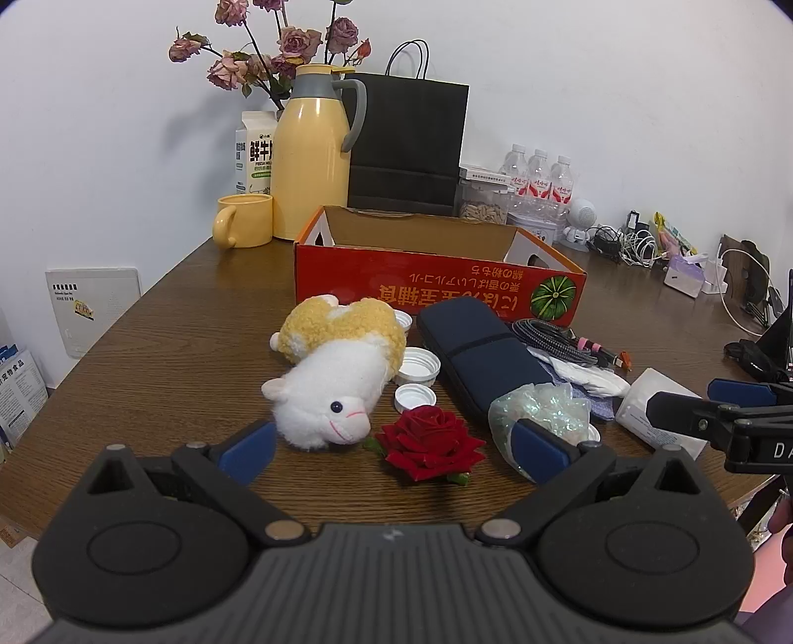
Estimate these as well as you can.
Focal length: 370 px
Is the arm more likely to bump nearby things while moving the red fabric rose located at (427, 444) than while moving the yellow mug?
no
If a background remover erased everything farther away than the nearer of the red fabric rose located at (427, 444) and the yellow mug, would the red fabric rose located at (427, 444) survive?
yes
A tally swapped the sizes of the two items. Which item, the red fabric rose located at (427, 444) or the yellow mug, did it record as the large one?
the red fabric rose
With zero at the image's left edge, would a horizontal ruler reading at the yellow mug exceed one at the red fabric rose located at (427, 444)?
no
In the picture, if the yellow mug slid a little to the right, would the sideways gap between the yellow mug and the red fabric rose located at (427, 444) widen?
no
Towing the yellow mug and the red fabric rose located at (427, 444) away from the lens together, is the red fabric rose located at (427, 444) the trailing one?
yes
